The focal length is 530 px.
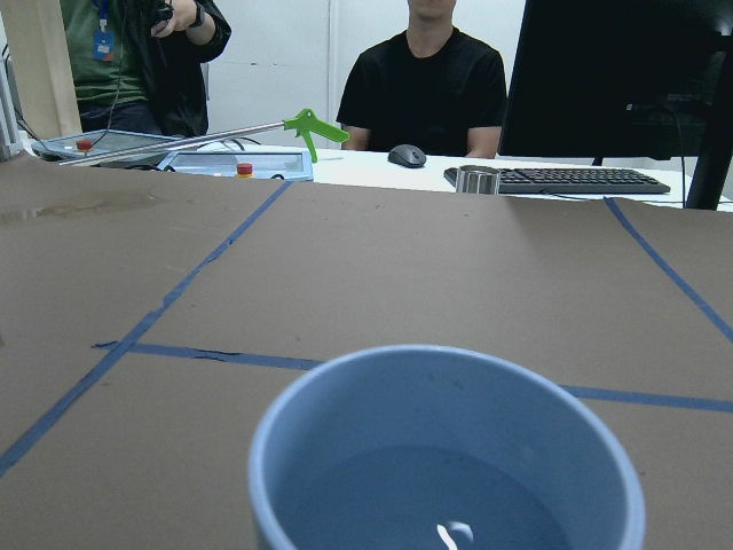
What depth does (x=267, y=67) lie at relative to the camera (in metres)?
2.422

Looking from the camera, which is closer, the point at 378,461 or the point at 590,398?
the point at 378,461

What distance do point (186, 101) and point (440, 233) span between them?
4.700 ft

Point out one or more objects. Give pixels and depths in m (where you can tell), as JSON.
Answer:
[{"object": "cup", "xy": [441, 453], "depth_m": 0.152}, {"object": "little clear water", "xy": [428, 510]}, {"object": "keyboard", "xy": [560, 179], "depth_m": 1.097}]

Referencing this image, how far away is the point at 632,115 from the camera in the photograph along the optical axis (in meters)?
0.731

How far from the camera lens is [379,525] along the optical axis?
0.150m

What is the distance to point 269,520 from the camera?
3.54 inches

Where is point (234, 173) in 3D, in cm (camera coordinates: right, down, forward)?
(-25.0, -18.6, 99.1)

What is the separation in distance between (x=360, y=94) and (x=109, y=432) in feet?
4.696

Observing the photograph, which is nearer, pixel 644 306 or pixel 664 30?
pixel 644 306

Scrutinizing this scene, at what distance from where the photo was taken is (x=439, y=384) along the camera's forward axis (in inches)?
5.67

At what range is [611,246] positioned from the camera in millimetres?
519

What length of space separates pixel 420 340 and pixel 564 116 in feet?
1.626

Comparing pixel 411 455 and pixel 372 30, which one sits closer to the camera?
pixel 411 455

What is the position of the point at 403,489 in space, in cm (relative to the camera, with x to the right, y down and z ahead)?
(1.0, 6.3, 15.3)

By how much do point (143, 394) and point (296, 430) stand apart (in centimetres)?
19.3

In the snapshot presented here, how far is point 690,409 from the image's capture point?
0.967ft

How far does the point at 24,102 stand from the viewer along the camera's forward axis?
129.2 centimetres
